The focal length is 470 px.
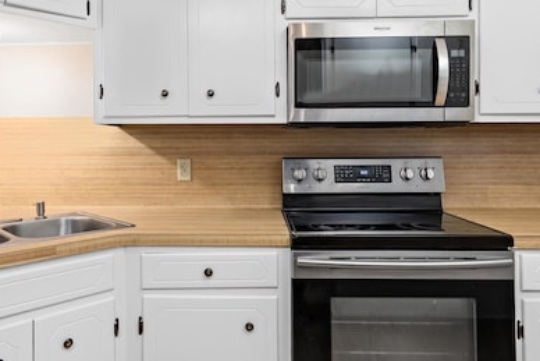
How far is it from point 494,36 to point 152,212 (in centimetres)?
167

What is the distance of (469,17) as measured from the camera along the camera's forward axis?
1931 mm

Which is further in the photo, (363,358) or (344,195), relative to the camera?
(344,195)

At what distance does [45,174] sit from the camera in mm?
2284

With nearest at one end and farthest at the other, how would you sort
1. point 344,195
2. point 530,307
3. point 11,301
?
point 11,301 < point 530,307 < point 344,195

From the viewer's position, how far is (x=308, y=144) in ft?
7.49

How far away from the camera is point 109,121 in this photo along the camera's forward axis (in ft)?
6.44

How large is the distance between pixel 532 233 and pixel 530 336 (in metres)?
0.35

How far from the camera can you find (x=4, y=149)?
226 centimetres

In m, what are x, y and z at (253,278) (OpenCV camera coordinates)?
(-0.06, 0.34, 1.67)

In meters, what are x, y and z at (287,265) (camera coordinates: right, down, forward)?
(0.06, 0.30, 1.69)

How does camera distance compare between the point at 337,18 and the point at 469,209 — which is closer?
the point at 337,18

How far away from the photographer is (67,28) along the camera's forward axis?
6.32 feet

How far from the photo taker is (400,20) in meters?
1.92

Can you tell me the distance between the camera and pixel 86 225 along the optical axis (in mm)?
1988

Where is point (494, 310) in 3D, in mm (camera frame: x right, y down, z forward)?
(757, 435, 1634)

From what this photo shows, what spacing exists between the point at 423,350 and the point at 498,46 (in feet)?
4.05

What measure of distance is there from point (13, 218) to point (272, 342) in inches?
48.6

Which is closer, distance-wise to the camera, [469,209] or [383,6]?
[383,6]

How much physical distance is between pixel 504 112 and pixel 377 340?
3.49 ft

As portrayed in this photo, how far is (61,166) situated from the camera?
2.29 m

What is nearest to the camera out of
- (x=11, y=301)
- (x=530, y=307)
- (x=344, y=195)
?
(x=11, y=301)

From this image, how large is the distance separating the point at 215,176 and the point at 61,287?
0.97 meters
